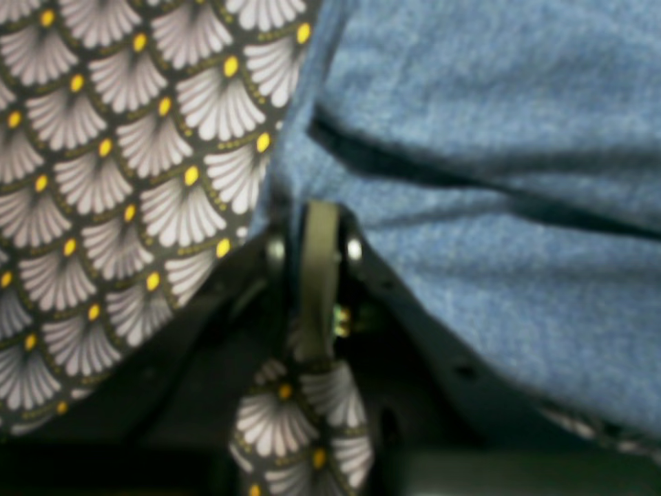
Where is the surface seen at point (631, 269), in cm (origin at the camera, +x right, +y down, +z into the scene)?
(8.8, 0.6, 11.5)

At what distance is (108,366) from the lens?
0.432 feet

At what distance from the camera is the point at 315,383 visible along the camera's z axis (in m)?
0.128

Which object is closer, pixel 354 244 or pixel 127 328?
pixel 354 244

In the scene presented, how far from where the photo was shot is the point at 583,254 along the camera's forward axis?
11.6 centimetres

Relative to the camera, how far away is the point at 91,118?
5.24 inches

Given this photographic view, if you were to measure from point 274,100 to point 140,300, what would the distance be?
8.6 centimetres

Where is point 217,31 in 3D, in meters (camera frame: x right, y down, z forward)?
(-0.041, -0.077, 0.131)

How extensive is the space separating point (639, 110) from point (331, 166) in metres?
0.091

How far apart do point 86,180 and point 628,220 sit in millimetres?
180

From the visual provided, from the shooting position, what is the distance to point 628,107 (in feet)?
0.379

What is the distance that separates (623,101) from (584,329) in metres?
0.068

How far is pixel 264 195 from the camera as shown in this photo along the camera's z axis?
12.5cm

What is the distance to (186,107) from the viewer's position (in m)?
0.131

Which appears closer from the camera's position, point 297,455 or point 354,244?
point 354,244

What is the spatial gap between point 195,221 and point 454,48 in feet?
0.333

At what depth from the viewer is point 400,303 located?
0.262 feet

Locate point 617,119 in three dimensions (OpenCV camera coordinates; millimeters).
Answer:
(84, -37, 115)

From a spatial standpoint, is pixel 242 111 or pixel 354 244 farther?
pixel 242 111

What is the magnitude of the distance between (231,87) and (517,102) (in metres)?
0.093

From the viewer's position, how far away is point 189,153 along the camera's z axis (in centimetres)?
13.1
